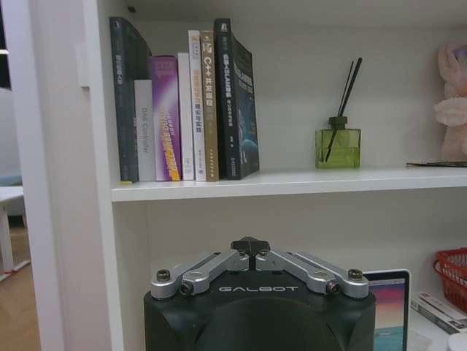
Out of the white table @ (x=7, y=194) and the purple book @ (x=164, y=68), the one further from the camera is the white table.
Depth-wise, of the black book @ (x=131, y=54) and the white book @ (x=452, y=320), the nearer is the black book.
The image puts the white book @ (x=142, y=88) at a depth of 0.471 m.
